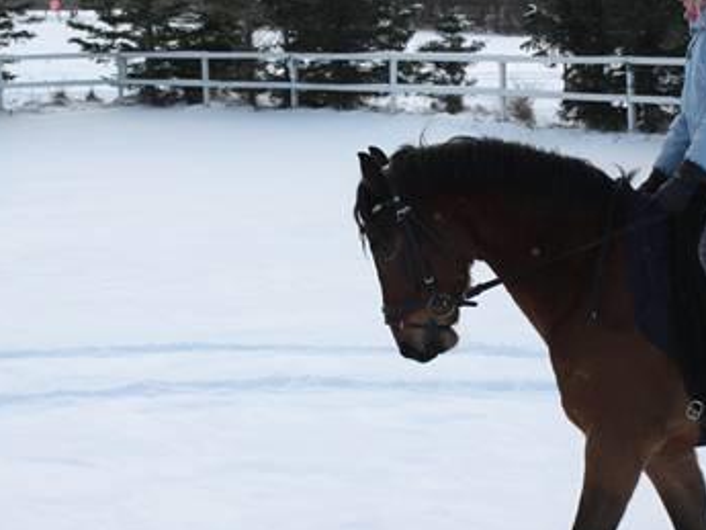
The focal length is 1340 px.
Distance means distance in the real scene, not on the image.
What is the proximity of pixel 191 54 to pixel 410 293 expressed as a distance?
1963cm

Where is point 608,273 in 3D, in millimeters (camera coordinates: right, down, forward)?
(812, 26, 4209)

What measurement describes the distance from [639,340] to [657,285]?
0.18 meters

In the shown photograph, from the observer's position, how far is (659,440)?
4113 mm

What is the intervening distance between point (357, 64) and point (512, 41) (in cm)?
2470

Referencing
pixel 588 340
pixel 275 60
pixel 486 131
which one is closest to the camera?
pixel 588 340

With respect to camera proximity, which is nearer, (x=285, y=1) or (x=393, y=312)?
(x=393, y=312)

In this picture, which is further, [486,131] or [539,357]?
[486,131]

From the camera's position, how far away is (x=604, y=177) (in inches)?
171

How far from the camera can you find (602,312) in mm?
4193

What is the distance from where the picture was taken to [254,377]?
25.2ft

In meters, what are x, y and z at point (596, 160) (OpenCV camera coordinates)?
(2.91, -1.25, 15.81)

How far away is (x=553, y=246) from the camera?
428cm

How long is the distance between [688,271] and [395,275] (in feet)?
3.01

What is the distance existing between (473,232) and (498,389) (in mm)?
3249

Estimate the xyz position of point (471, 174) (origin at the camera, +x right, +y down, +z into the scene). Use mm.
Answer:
(381, -289, 4265)

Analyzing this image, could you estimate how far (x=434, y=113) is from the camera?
2118 centimetres

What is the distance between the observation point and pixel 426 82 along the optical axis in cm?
2389

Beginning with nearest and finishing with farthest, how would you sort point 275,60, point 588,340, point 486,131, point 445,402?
point 588,340
point 445,402
point 486,131
point 275,60

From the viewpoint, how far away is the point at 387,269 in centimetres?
426

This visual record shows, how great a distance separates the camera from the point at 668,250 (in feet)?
13.7

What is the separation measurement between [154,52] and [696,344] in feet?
73.5

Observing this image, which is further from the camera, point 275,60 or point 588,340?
point 275,60
